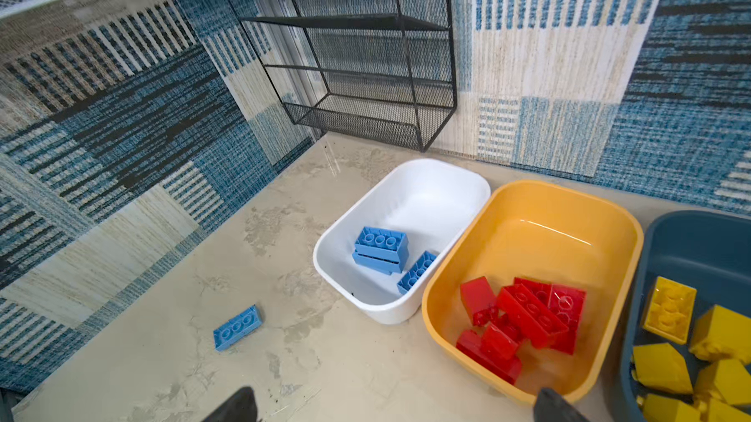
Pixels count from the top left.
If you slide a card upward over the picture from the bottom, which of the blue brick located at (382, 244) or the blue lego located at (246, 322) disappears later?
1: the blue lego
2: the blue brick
2
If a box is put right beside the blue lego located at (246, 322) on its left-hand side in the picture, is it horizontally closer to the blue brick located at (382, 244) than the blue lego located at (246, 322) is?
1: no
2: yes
1
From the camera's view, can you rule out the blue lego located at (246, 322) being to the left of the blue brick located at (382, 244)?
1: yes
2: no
2
